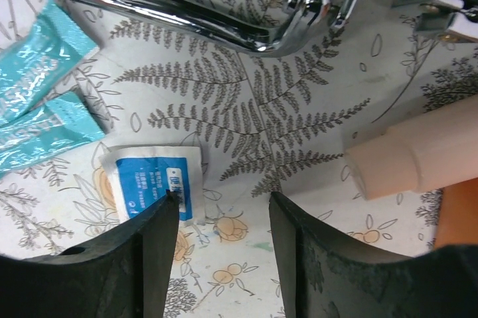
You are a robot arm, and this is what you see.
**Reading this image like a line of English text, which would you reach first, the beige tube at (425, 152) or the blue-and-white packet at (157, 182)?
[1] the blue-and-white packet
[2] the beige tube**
[1]

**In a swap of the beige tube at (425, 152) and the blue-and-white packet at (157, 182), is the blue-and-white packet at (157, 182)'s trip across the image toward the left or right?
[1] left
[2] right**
[2]

